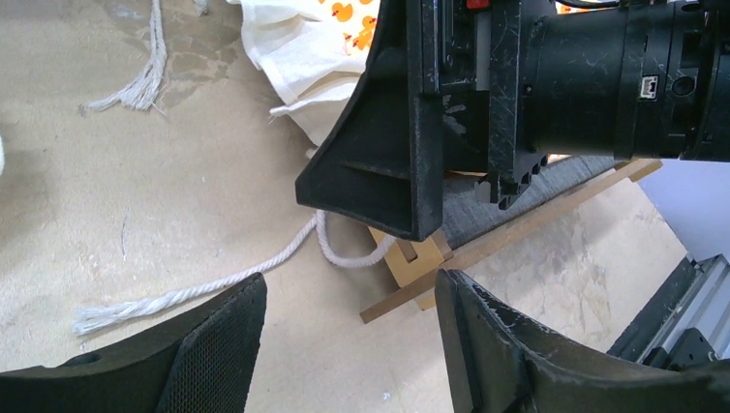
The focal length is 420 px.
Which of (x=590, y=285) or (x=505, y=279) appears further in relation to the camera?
(x=590, y=285)

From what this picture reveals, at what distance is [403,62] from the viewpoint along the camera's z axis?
0.140 m

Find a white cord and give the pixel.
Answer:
(191,294)

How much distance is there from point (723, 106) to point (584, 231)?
39.4cm

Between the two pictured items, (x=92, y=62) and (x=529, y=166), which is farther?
(x=92, y=62)

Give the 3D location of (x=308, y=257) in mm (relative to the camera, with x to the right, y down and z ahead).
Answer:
(-42, 39, 315)

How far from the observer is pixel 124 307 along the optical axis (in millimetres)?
242

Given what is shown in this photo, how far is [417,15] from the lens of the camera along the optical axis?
0.421ft

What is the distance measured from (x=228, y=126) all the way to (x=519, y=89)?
253 mm

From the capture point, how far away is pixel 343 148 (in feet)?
0.587

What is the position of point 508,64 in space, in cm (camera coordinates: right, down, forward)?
(5.2, -5.1, 14.7)

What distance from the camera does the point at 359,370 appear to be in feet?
0.955

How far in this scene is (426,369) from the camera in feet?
1.025

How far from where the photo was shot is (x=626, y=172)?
0.369 m

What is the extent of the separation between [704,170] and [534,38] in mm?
610

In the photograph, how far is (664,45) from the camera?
0.130m

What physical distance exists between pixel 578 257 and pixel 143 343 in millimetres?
469

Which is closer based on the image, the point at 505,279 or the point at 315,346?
the point at 315,346
